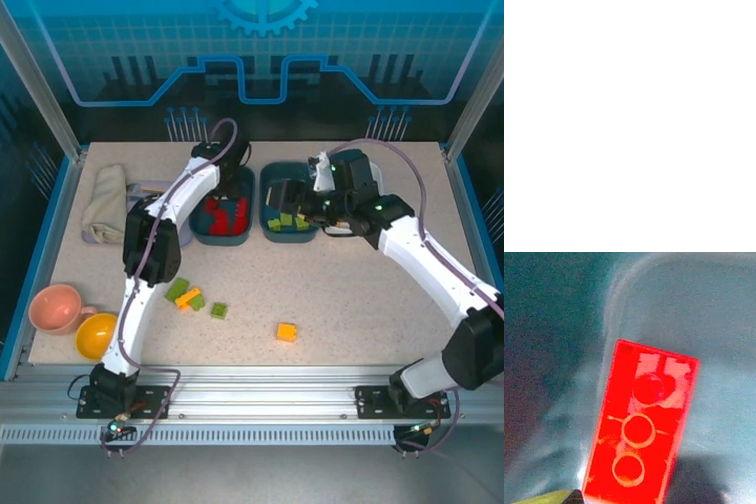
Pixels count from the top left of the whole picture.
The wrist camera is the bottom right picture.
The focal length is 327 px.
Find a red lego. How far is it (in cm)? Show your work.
Location: (639, 426)
Opposite edges: (598, 420), (679, 440)
Size in pixels = sqrt((679 - 598)**2 + (440 - 420)**2) = 83 px
True size ~ 3.2 cm
Depth = focal length * true size / size in pixels = 327 * 3.2 / 83 = 12.6 cm
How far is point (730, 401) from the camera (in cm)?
14.0
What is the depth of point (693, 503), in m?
0.14
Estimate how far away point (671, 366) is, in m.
0.12
